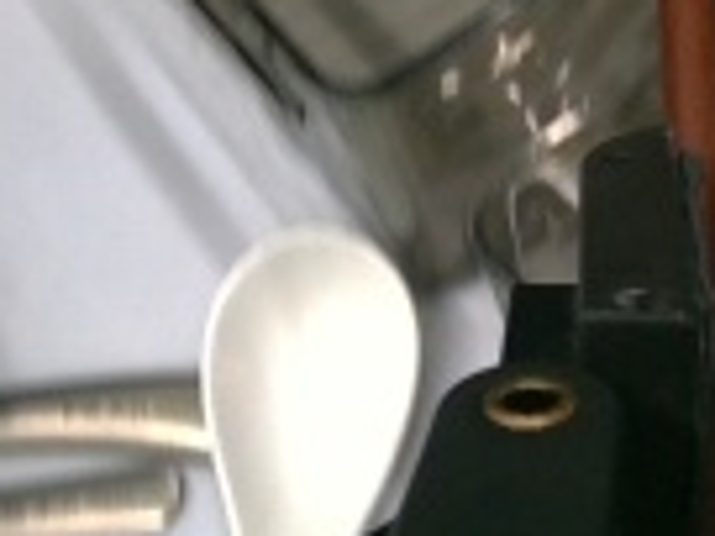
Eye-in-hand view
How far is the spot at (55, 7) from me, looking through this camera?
Around 321 mm
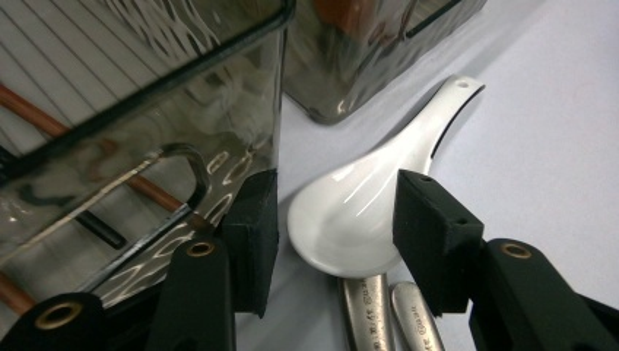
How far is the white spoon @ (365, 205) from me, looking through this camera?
Around 109 mm
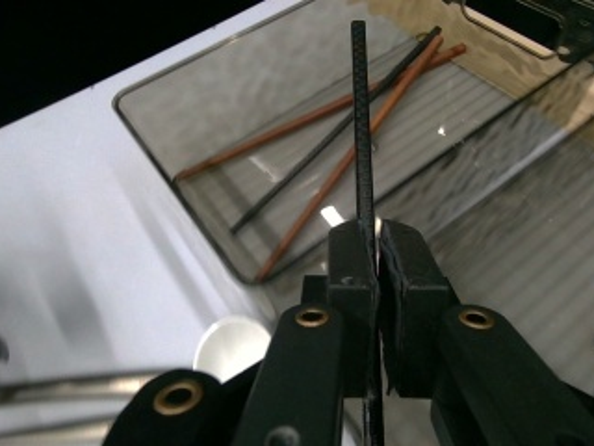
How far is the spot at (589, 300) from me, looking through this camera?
Around 206 mm
